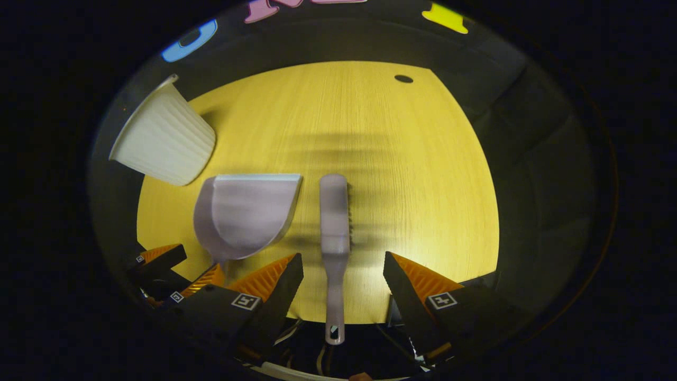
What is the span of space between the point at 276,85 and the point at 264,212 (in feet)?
1.357

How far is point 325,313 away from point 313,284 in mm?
61

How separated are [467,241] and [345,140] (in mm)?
302

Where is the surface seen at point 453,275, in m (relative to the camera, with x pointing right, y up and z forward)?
(0.191, -0.154, 0.206)

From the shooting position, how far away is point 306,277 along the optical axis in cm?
22.8

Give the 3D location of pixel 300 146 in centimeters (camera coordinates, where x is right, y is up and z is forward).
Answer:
(-7.3, 10.2, 29.7)

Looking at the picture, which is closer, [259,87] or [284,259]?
[284,259]

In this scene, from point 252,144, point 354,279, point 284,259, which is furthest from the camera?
point 252,144

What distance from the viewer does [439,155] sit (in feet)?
0.894

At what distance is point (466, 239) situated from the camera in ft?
0.730

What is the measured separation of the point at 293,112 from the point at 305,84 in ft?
0.444

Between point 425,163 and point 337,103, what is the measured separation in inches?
9.28

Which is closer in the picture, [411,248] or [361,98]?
[411,248]

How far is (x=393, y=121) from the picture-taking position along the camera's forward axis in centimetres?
30.1

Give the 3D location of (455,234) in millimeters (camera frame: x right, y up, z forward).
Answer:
(194, -76, 228)

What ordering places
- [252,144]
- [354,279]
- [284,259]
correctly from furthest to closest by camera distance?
[252,144] > [354,279] > [284,259]

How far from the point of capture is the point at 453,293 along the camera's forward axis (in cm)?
6.6

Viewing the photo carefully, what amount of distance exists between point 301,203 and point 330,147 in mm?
124

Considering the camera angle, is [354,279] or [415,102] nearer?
[354,279]

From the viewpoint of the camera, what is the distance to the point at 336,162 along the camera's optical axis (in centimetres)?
28.2

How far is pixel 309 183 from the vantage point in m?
0.273

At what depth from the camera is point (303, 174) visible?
27.9cm

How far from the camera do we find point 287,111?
32.9 cm
